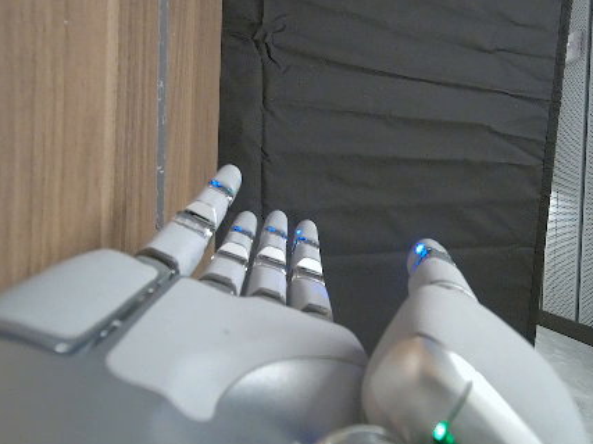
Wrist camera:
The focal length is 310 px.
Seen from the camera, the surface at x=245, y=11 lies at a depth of 61 cm.
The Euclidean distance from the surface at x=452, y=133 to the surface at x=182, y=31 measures 63 cm.
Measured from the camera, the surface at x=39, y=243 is 14 cm away.
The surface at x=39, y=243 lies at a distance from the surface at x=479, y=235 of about 83 cm.
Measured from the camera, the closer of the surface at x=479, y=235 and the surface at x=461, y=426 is the surface at x=461, y=426.
